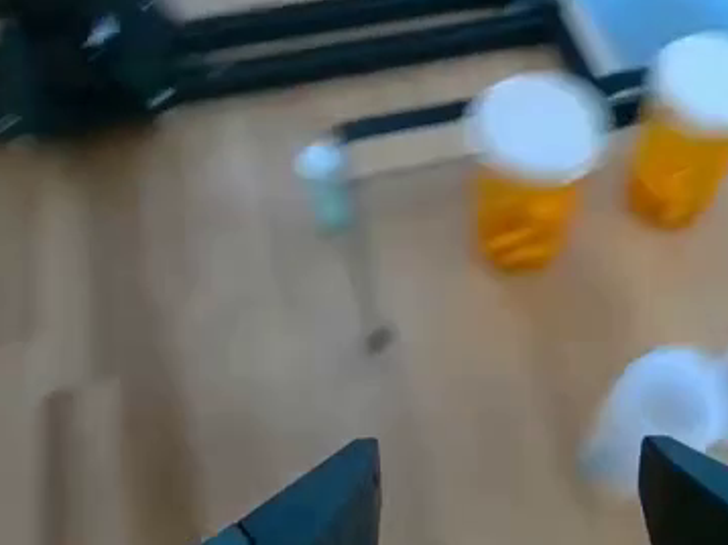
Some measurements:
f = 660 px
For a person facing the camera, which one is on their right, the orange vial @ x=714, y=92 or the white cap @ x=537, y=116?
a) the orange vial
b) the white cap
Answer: b) the white cap
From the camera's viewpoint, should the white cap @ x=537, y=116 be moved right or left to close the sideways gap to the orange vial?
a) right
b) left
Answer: a) right
